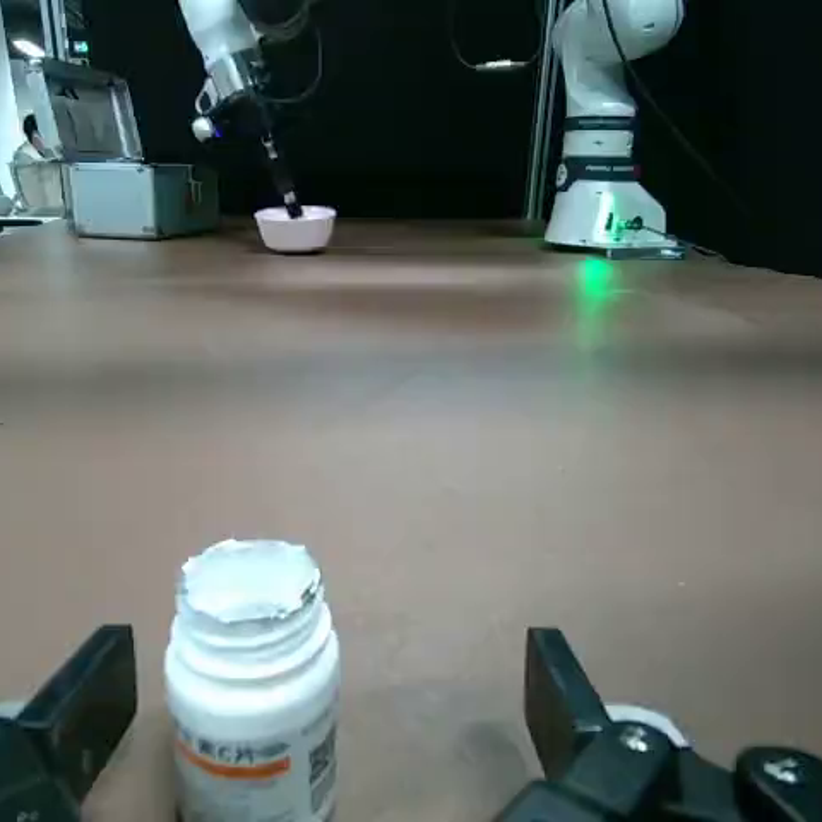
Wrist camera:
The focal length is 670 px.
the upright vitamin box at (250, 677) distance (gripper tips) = 4 cm.
